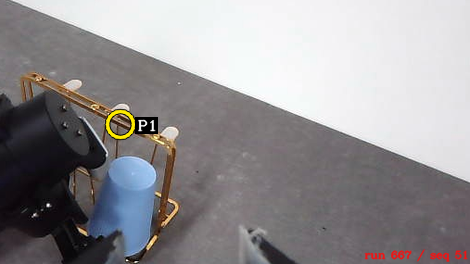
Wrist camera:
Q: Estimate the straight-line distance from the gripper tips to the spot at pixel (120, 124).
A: 379 mm
